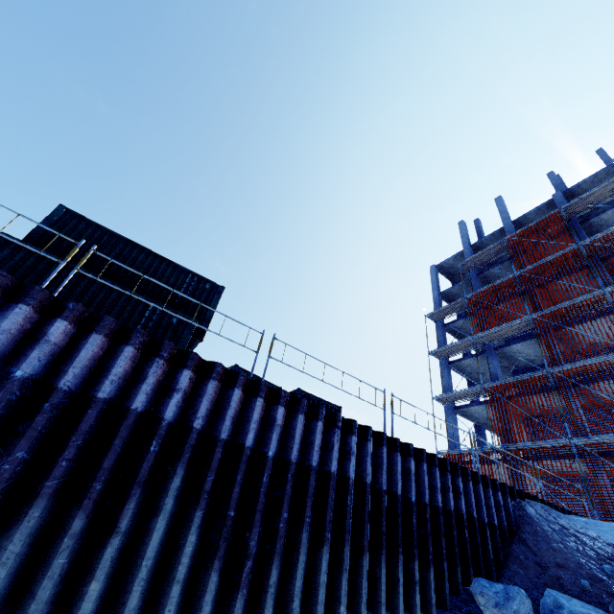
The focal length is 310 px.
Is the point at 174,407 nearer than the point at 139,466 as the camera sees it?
No

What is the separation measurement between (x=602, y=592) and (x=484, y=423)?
2043 centimetres

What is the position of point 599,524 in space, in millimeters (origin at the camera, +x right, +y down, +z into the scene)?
(10252, 7626, 10773)

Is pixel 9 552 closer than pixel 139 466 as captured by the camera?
Yes

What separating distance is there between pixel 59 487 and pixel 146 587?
1.74 m

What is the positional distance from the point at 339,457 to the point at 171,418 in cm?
369

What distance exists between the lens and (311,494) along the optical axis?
5.84 meters

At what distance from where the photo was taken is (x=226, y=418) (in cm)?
550

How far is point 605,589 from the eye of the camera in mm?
7172

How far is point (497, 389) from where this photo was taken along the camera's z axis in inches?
797

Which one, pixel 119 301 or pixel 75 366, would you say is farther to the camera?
pixel 119 301

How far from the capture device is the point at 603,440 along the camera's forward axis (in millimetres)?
14992

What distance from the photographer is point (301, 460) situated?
20.2 feet

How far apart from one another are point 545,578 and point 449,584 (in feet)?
8.83

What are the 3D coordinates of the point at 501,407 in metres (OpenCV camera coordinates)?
(12.38, 6.39, 19.56)

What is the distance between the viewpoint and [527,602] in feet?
19.6

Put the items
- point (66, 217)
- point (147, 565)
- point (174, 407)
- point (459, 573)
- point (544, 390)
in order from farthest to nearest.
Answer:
point (544, 390) > point (66, 217) > point (459, 573) > point (174, 407) > point (147, 565)

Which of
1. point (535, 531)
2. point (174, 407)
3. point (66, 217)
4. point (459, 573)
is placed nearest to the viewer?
point (174, 407)

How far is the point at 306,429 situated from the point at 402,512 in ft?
10.3

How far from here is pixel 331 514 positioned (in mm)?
5918

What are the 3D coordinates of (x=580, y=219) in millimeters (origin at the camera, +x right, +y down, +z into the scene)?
(24047, -7707, 26953)

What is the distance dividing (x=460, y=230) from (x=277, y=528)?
114ft

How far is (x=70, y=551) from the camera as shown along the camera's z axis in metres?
3.76
